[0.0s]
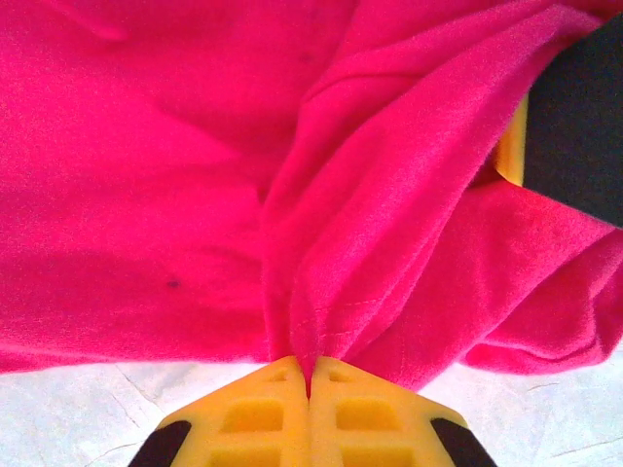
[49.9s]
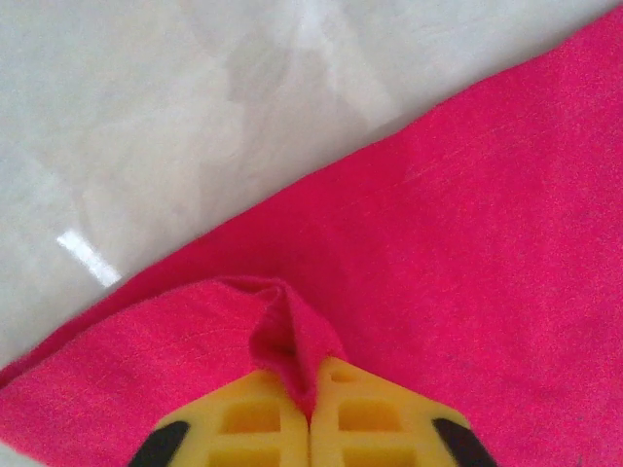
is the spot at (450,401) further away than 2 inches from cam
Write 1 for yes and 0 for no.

1

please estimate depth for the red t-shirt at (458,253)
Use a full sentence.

Seen from the camera, the red t-shirt at (458,253) lies at a depth of 4.8 inches.

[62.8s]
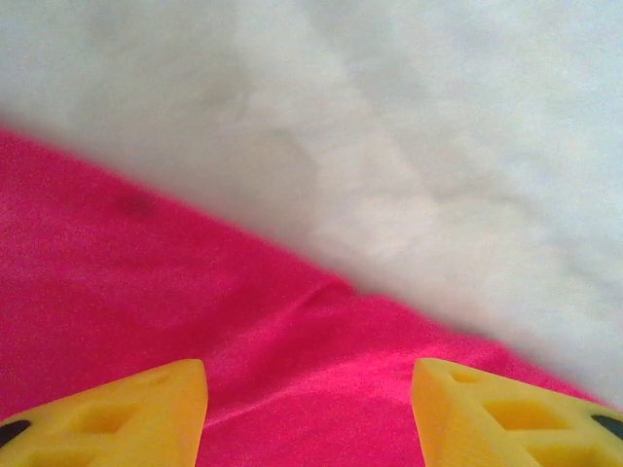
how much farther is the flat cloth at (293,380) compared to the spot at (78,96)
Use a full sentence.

With the spot at (78,96) set to zero depth, the flat cloth at (293,380) sits at 2.1 inches.

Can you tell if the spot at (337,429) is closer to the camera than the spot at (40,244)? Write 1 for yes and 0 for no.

0

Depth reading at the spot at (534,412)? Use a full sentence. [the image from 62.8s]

The depth at the spot at (534,412) is 2.7 inches.

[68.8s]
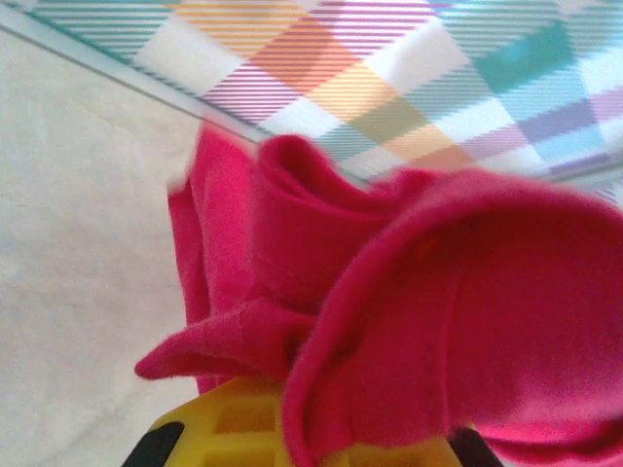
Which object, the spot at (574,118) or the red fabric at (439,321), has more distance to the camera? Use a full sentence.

In terms of distance to the camera, between the spot at (574,118) and the red fabric at (439,321) the larger belongs to the spot at (574,118).

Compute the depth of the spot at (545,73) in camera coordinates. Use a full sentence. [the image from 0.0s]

In camera coordinates, the spot at (545,73) has a depth of 4.5 inches.

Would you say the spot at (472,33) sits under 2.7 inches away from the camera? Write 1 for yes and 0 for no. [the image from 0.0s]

0

